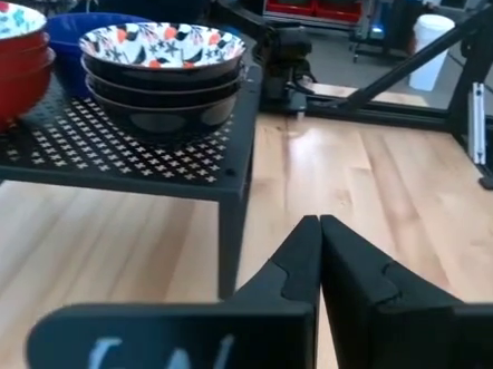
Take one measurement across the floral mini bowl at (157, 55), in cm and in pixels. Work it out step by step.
Real size ≈ 10.1 cm
Edge pixels: (84, 53), (240, 60)
Size in the image = √((240 − 84)² + (60 − 53)²) = 156 px
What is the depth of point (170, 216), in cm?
42.9
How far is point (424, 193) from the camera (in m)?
0.537
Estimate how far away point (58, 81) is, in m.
0.353
